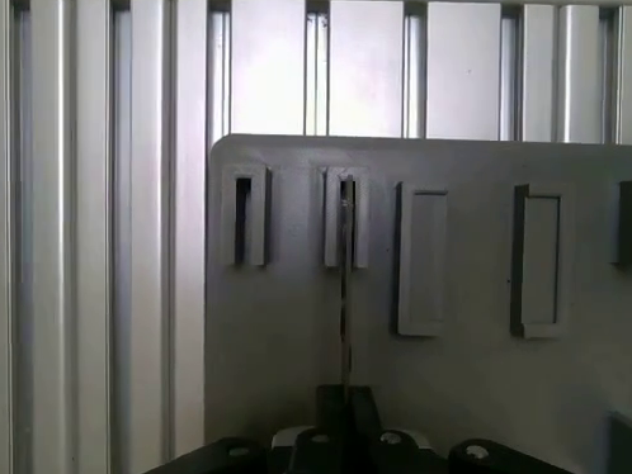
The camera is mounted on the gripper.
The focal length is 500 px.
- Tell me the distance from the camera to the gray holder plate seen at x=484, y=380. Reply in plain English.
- The camera is separated from the gray holder plate seen at x=484, y=380 by 8 inches.
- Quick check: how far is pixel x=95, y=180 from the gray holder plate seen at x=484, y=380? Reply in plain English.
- The Euclidean distance from pixel x=95, y=180 to the gray holder plate seen at x=484, y=380 measures 7 inches.
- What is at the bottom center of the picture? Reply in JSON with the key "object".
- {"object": "black gripper"}
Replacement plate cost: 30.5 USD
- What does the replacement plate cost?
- 30.5 USD
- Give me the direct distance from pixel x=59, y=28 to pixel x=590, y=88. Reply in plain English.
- Pixel x=59, y=28 and pixel x=590, y=88 sit about 9 inches from each other.
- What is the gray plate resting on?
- The gray plate is on a ridged, silvery metal surface.
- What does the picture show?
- A gripper holds a thin, flat piece upright at one of several rectangular slots on a gray plate, which lies on a ridged silvery metal surface.
